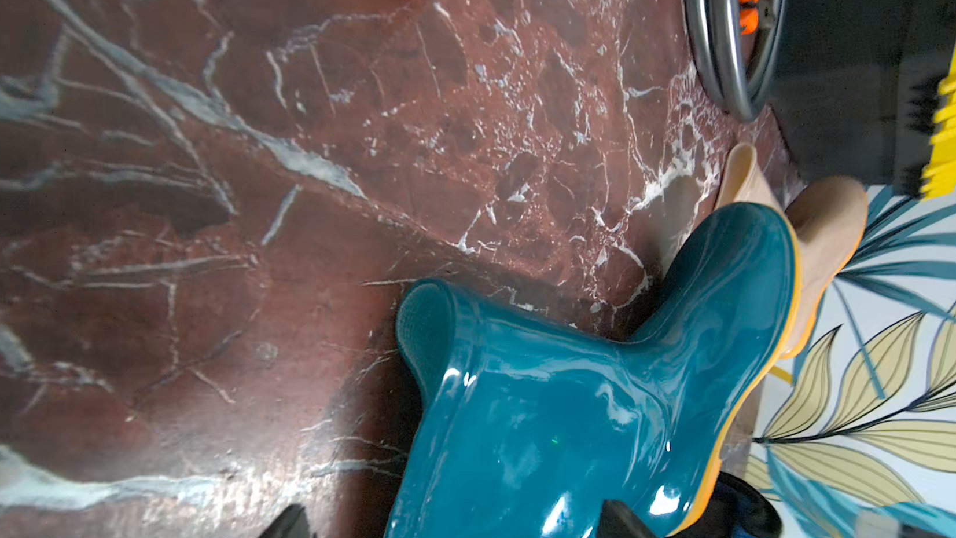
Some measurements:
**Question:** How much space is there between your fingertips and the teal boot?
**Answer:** About 10.0 cm straight-line.

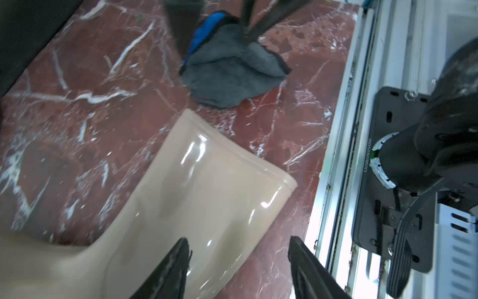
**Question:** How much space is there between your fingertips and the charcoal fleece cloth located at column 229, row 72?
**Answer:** About 19.0 cm straight-line.

